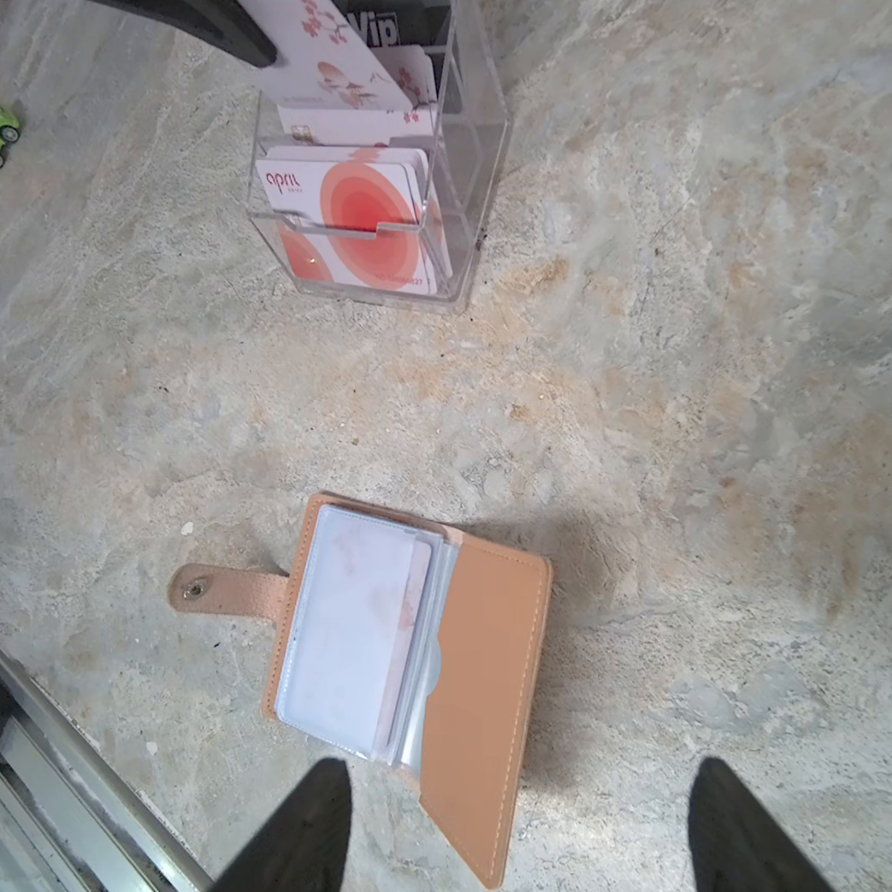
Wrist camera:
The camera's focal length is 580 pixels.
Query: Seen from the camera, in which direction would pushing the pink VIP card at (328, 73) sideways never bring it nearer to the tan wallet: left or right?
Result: left
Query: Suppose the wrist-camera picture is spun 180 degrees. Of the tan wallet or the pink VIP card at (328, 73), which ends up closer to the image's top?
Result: the tan wallet
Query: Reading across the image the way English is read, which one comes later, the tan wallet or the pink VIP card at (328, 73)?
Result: the tan wallet
